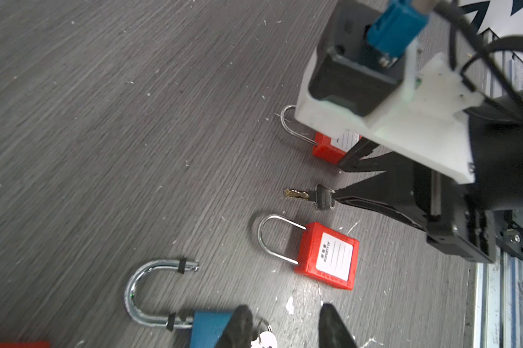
**If a robot cleared objects in order of distance from the camera, farthest first, would the blue padlock at pixel (211, 322) be cleared before the small key at pixel (320, 197)?**
no

**If the blue padlock at pixel (211, 322) and the small red plastic padlock at pixel (325, 262) swapped places, which one would move leftward in the picture, the blue padlock at pixel (211, 322) or the small red plastic padlock at pixel (325, 262)?**
the small red plastic padlock

**If you read the image row by row starting at the top edge, which of the small red plastic padlock at pixel (325, 262) or the blue padlock at pixel (211, 322) comes up first?**
the small red plastic padlock

**From the camera's view, to catch the small red plastic padlock at pixel (325, 262) before it topples sideways into the silver shackle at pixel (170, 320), put the support on its right or left side?**
left

**Pulling the silver shackle to centre it in the picture: is the leading edge its right or left side?**
right

**If this photo were flipped upside down, would the blue padlock at pixel (211, 322) appear below the small red plastic padlock at pixel (325, 262)?**
no

